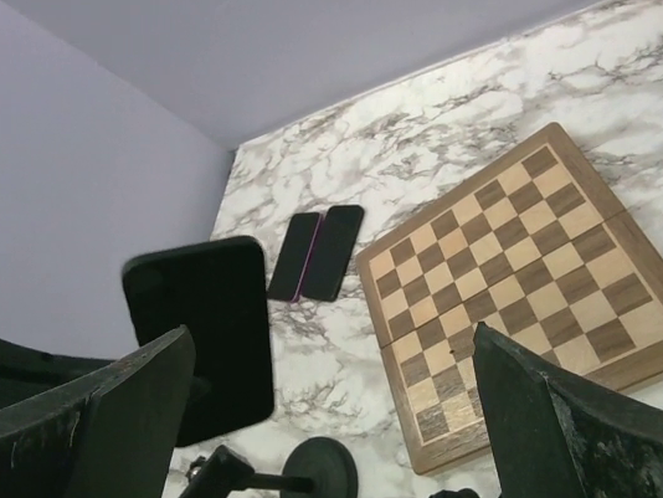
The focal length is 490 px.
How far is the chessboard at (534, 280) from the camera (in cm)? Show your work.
Physical size ≈ 28.7 cm
Endpoints: (380, 347), (642, 234)
Apparent size = √((642 − 380)² + (347 − 234)²) = 285 px
Distance = focal length × physical size ÷ apparent size = 490 × 28.7 ÷ 285 = 49.3 cm
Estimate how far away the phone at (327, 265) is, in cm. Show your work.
Physical size ≈ 14.7 cm
Endpoints: (316, 299), (348, 205)
Apparent size = √((348 − 316)² + (299 − 205)²) = 99 px
Distance = focal length × physical size ÷ apparent size = 490 × 14.7 ÷ 99 = 72.8 cm
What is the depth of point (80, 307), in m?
0.80
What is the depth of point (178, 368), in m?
0.14
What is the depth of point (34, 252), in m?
0.76
